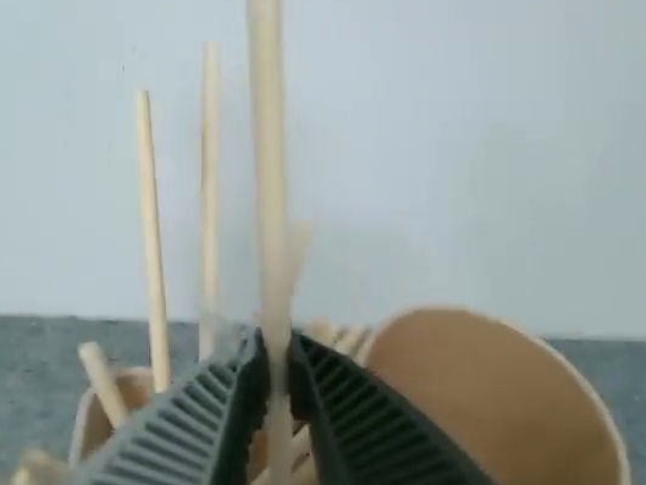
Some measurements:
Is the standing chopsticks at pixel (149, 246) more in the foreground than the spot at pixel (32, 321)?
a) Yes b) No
a)
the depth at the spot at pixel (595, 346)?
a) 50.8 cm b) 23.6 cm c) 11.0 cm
a)
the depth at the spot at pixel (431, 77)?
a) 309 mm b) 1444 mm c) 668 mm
a)
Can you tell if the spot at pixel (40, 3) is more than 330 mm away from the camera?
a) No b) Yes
a)
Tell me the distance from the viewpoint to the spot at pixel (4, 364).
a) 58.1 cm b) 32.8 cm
b)
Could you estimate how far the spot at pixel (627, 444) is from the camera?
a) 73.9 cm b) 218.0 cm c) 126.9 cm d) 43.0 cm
d)
